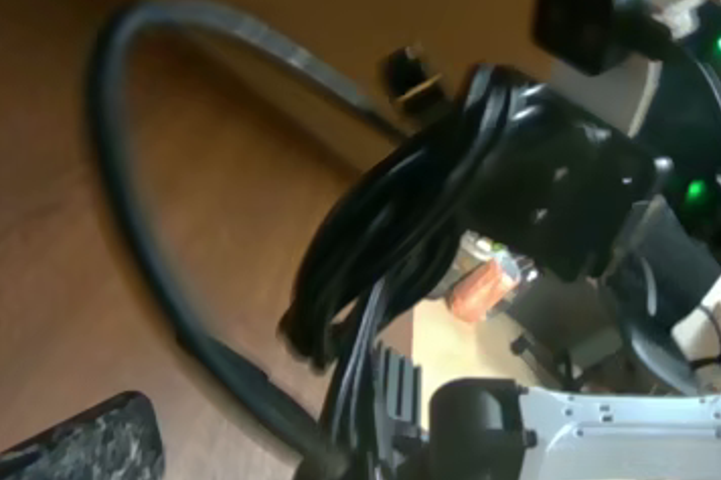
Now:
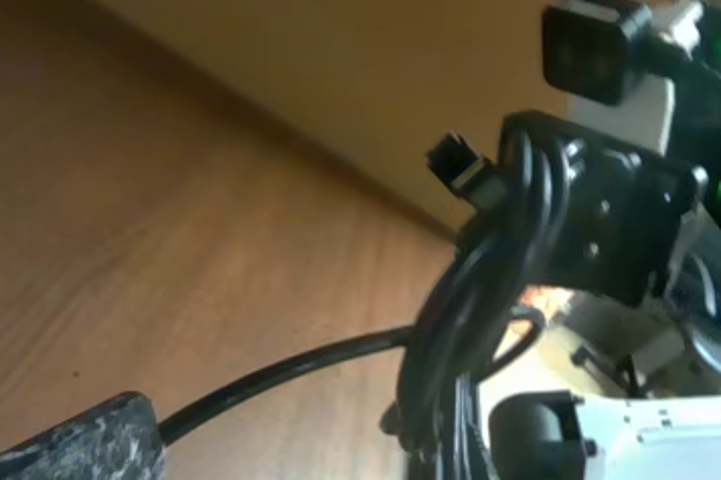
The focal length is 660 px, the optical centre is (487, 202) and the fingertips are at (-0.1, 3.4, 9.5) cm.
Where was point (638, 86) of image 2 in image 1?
[622, 62]
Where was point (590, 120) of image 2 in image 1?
[566, 88]
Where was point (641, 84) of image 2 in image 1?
[624, 60]
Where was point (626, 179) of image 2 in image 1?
[589, 152]
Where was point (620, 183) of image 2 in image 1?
[582, 155]
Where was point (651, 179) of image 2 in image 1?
[614, 160]
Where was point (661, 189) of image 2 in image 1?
[622, 171]
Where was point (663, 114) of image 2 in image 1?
[640, 96]
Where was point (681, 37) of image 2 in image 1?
[672, 19]
